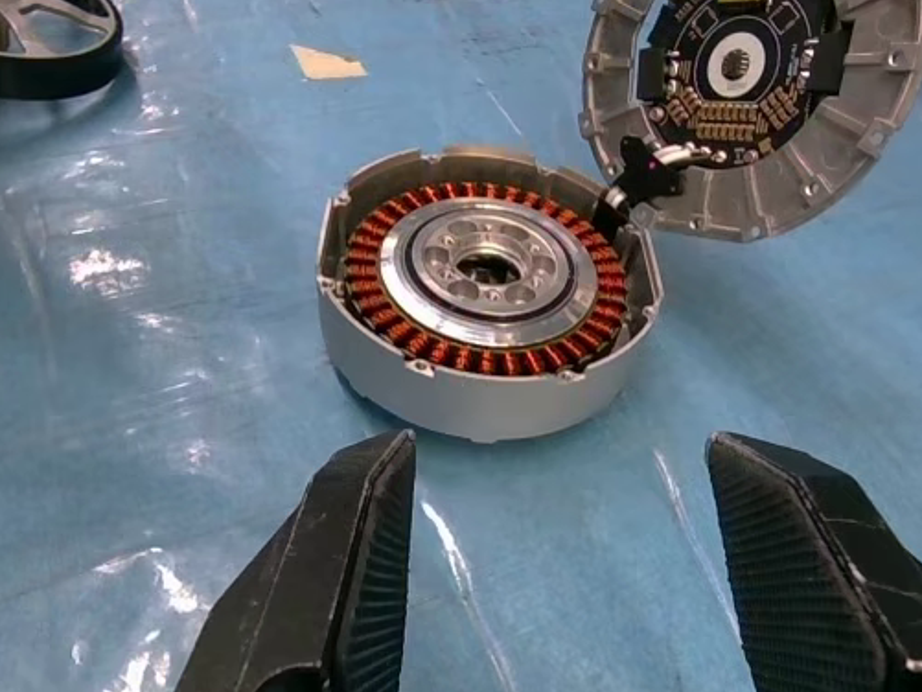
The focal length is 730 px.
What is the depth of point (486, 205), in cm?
21.2
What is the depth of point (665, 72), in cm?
20.8
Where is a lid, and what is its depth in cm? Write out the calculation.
Pixel: (753, 74)
Edge pixels: (584, 92), (915, 92)
Span in pixels = 915 - 584 = 331 px
Actual span: about 8.9 cm
Depth = focal length * actual span / span in pixels = 730 * 8.9 / 331 = 19.6 cm
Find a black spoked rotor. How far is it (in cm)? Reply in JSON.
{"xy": [8, 23], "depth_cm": 24.0}
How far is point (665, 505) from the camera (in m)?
0.194
